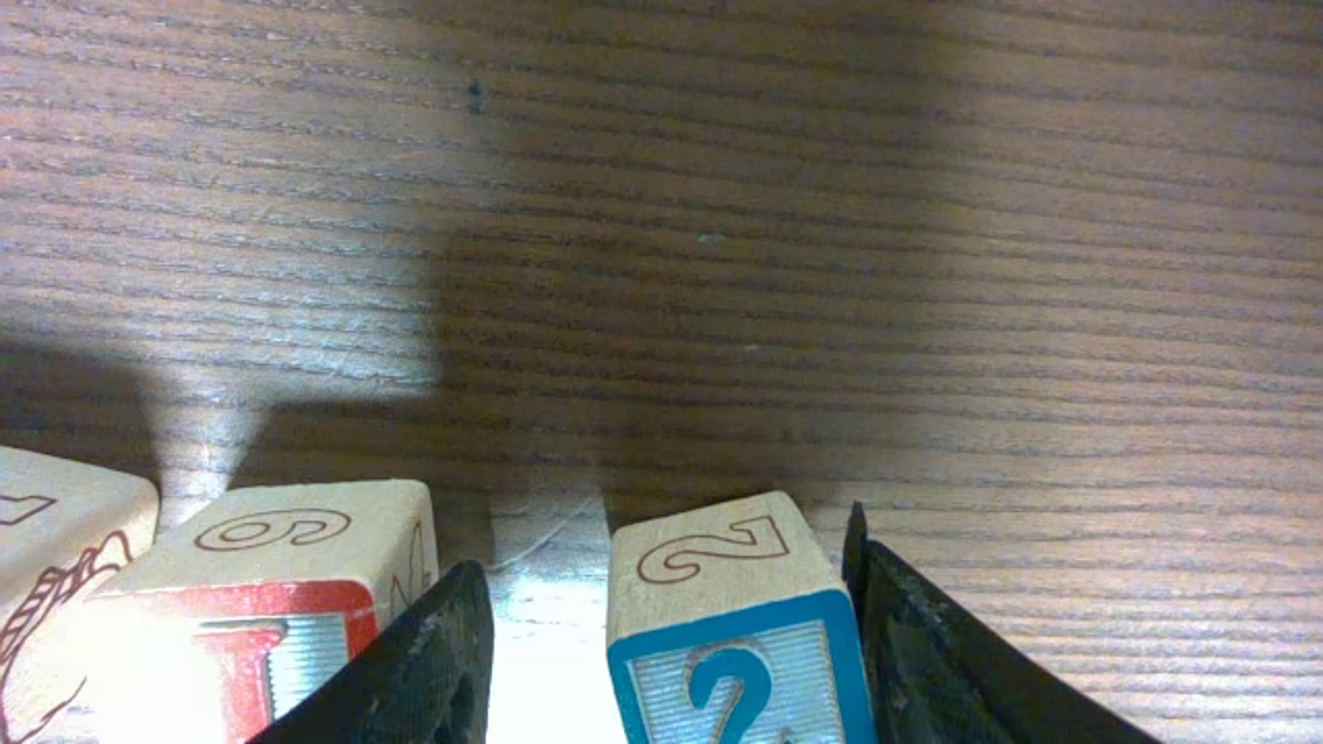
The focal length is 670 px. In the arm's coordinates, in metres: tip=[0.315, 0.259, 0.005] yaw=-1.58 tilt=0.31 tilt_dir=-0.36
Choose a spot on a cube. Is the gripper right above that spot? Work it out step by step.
Cube: pixel (732, 633)
Going straight down, the gripper lands at: (653, 615)
Error right in the image ~ 0.007 m
Error up in the image ~ 0.007 m, after correcting for the viewing angle (in raw pixels, the point is below the landing spot)
Image right, in the arm's axes = (cos(yaw), sin(yaw)) = (cos(-1.58), sin(-1.58)) = (-0.009, -1.000)
Image up, in the arm's axes = (-sin(yaw), cos(yaw)) = (1.000, -0.009)
Move = error right * image right + error up * image up = 0.007 * (-0.009, -1.000) + 0.007 * (1.000, -0.009) = (0.007, -0.007) m
Goal = tip + move = (0.315, 0.259) + (0.007, -0.007) = (0.322, 0.252) m
Distance to move = sqrt(0.007**2 + (-0.007)**2) = 0.010 m
Lined up (within 0.02 m)? 0.010 < 0.02, so yes
